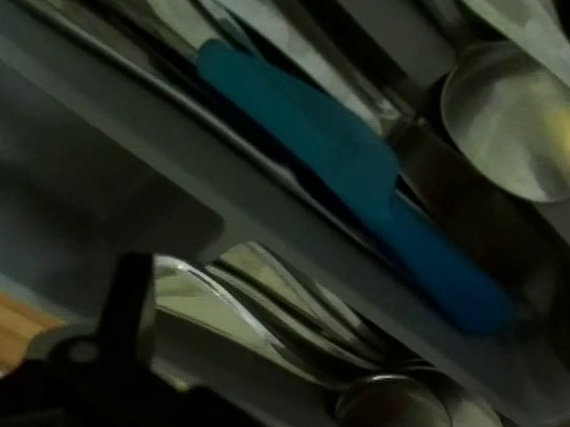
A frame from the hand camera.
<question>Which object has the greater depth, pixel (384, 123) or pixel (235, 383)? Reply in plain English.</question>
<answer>Pixel (235, 383), it's more distant.</answer>
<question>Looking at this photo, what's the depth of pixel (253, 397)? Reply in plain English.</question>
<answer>Depth: 27.5 cm.</answer>
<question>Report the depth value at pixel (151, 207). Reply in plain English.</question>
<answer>It's 24.1 cm away.</answer>
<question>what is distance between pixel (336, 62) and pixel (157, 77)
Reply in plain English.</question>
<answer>Looks like 4.9 cm.</answer>
